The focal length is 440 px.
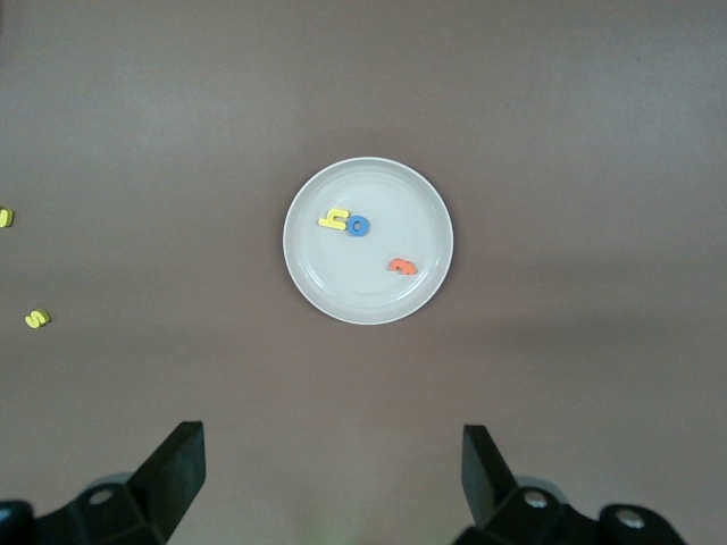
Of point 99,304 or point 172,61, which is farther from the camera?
point 99,304

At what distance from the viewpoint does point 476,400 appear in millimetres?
580

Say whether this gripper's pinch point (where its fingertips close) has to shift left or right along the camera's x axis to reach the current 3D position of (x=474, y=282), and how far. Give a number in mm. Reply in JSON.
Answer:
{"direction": "right", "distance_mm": 144}

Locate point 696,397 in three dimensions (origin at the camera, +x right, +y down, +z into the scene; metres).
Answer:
(0.431, 0.161, 0.568)

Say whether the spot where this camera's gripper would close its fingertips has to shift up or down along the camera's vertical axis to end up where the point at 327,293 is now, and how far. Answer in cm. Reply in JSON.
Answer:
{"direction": "up", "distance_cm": 3.6}

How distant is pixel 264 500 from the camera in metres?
0.628

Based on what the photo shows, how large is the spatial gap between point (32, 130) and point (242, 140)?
0.253 metres

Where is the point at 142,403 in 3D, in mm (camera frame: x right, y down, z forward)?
(-307, 178, 599)

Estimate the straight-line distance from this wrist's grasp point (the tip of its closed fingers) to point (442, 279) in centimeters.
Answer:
37.9

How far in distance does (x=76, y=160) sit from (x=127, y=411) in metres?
0.337

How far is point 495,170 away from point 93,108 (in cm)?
47.7

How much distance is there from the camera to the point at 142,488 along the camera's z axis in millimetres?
112

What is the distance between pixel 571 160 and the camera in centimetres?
50.7

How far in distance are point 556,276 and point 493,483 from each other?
473 mm

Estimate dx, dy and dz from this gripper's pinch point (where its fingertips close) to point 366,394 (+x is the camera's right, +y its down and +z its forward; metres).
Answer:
(0.011, 0.100, 0.420)

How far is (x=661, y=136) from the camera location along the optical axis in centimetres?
49.7

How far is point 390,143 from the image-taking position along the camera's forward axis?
51.0 centimetres

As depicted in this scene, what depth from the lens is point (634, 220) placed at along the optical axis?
0.520 meters

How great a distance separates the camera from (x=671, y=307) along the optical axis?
0.542 metres

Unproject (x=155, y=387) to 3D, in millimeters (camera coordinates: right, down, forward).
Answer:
(-287, 154, 593)

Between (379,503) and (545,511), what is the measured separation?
0.590m

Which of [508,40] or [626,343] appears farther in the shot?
[626,343]

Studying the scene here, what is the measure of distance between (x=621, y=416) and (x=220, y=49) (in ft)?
2.214

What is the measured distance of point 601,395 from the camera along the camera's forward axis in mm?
572
